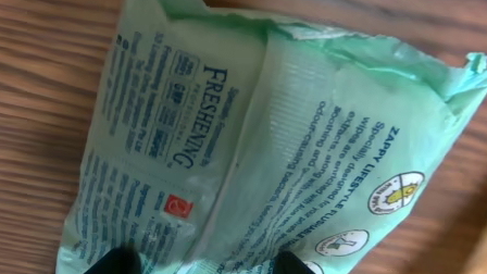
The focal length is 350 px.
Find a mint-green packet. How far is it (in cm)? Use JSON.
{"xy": [279, 122], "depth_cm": 7.8}
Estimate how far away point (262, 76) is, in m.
0.075
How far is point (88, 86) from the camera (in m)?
0.095
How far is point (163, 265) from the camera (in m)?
0.095
